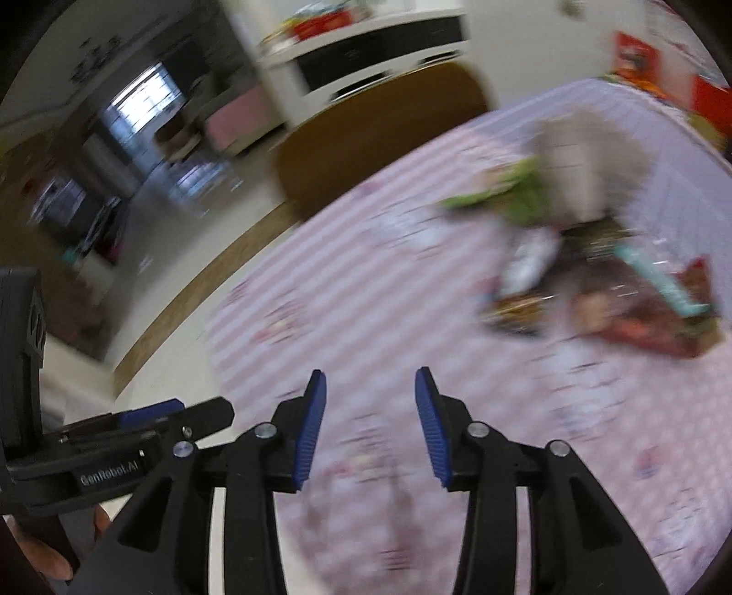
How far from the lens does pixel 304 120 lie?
3.061 feet

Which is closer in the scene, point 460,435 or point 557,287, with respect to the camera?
point 460,435

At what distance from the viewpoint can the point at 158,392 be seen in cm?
118.5

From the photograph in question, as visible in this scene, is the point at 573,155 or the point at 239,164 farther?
the point at 239,164

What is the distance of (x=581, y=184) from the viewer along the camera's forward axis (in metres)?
0.160

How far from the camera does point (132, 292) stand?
5.883 ft

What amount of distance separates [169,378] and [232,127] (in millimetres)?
2115

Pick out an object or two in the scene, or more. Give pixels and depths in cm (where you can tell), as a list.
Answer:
- table [366,320]: 23.5 cm
- white sideboard [366,60]
- bright window [137,105]

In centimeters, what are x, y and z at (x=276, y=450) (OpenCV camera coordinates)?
(-2.6, 4.0, 6.8)

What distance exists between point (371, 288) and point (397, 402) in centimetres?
10.2

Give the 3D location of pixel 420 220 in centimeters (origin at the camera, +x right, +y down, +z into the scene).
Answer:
(5.3, -8.6, 26.9)

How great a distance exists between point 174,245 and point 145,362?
3.246 ft

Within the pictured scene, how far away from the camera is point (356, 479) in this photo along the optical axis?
0.570 ft

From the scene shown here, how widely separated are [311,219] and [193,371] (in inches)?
48.96

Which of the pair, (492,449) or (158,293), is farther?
(158,293)

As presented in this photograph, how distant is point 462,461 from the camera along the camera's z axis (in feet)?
0.217

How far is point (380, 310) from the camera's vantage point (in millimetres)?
236

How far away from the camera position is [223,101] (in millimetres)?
2629
